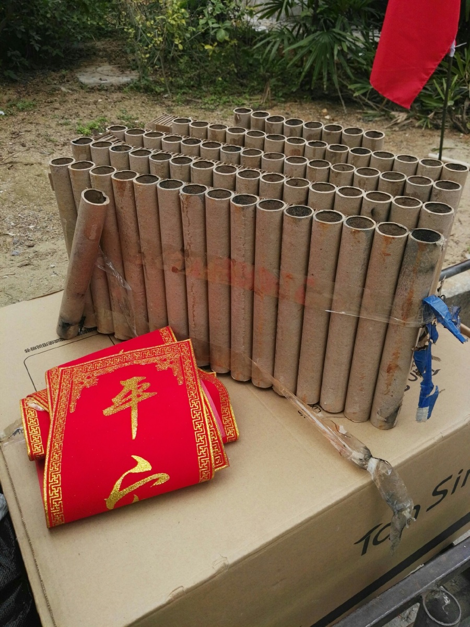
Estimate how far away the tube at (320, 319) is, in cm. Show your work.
Edges: (329, 209), (304, 401)
Physical size ≈ 24.1 cm
Size in pixels = sqrt((329 - 304)^2 + (401 - 209)^2) = 194 px
Focal length ≈ 510 px
Depth = focal length * physical size / size in pixels = 510 * 24.1 / 194 = 63.4 cm
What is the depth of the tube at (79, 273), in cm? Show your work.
Edges: (97, 190), (67, 339)
Physical size ≈ 23.4 cm
Size in pixels = sqrt((97 - 67)^2 + (339 - 190)^2) = 152 px
Depth = focal length * physical size / size in pixels = 510 * 23.4 / 152 = 78.5 cm
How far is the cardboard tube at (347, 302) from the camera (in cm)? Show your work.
Edges: (360, 216), (326, 411)
Physical size ≈ 26.2 cm
Size in pixels = sqrt((360 - 326)^2 + (411 - 216)^2) = 198 px
Depth = focal length * physical size / size in pixels = 510 * 26.2 / 198 = 67.5 cm
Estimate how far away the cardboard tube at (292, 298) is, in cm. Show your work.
Edges: (298, 204), (286, 387)
Physical size ≈ 25.5 cm
Size in pixels = sqrt((298 - 286)^2 + (387 - 204)^2) = 183 px
Depth = focal length * physical size / size in pixels = 510 * 25.5 / 183 = 71.1 cm
